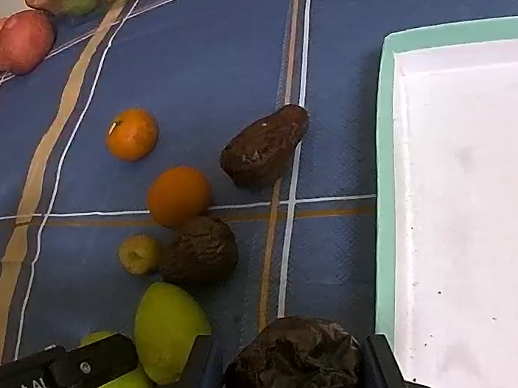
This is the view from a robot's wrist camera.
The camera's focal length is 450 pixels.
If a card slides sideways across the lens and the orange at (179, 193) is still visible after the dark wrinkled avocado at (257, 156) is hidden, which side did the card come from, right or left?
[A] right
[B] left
[A] right
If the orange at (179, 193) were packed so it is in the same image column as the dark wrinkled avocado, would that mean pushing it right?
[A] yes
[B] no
[A] yes
